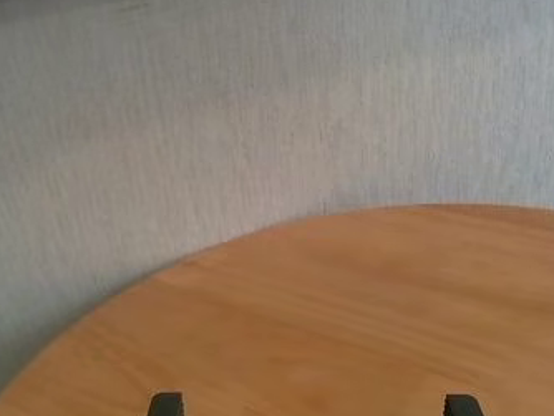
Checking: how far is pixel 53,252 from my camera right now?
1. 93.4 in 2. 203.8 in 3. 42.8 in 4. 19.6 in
4. 19.6 in
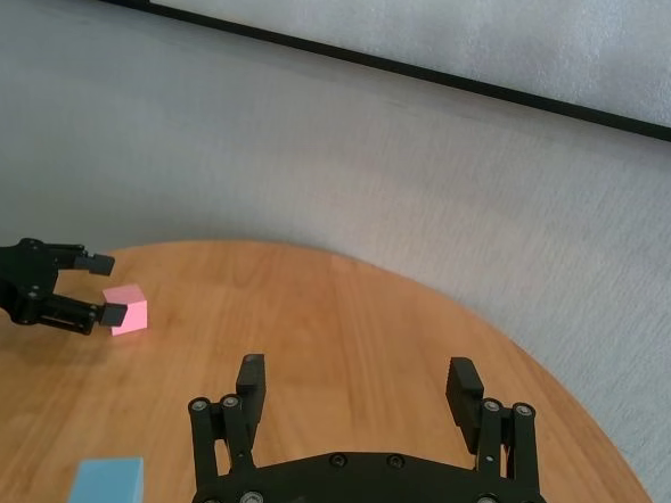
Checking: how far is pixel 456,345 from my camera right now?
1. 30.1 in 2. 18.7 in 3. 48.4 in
2. 18.7 in
